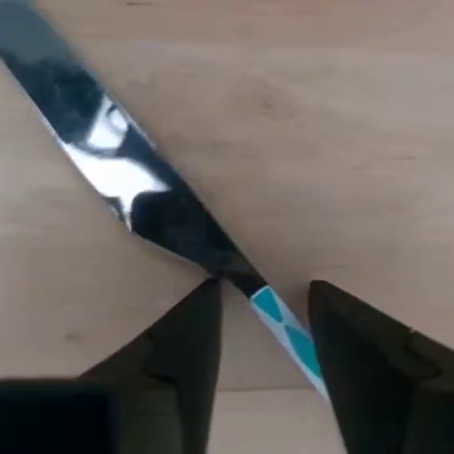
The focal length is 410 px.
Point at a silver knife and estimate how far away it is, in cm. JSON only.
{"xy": [98, 136], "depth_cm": 9.2}
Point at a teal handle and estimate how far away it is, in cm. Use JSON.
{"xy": [279, 319], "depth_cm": 10.4}
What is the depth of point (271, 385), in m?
0.113
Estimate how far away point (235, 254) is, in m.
0.101
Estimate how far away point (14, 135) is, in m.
0.091
